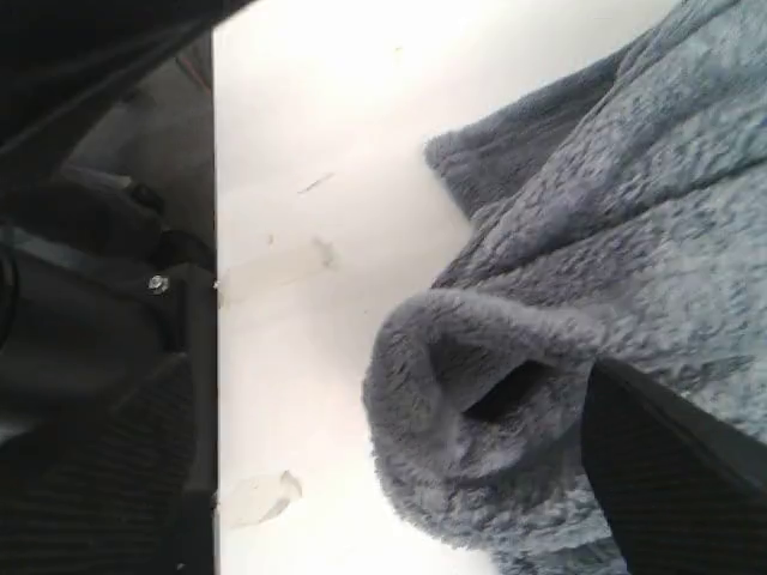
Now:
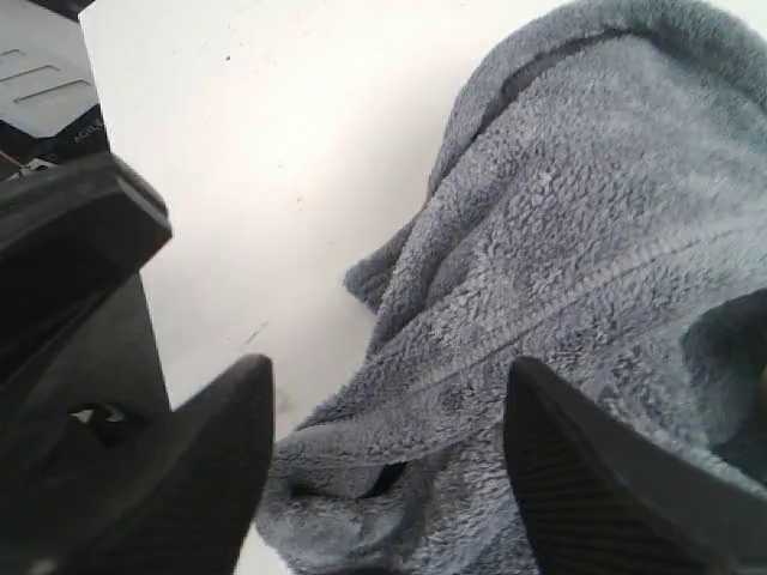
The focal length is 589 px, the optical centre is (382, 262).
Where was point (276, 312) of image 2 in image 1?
[344, 164]
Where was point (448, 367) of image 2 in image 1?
moved
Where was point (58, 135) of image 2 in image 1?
out of view
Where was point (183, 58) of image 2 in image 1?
out of view
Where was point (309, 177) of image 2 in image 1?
[415, 28]
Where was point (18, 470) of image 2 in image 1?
on the gripper
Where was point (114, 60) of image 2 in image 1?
out of view
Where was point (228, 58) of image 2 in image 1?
out of view
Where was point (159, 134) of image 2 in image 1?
out of view
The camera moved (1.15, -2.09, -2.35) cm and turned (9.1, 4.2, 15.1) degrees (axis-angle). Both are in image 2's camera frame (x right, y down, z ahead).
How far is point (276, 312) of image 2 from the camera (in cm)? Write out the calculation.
In image 1: (344, 164)
Lens distortion: small
With the camera's turn undone = (344, 164) rotated by (-9.1, -4.2, -15.1) degrees = (290, 276)
Parallax in y = 276 - 312 = -36 px
Pixels from centre = 276 - 262 = 14 px
Depth = (focal length * move down - pixels from centre * move ahead) / parallax = (589 * (-2.09) - 14 * (-2.35)) / (-36) = (-1231.01 - (-32.9)) / (-36) = -1198.11 / (-36) = 33.3 cm
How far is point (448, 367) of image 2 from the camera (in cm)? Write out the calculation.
In image 1: it moved, so can't triangulate
Depth by eye ~ 18.1 cm
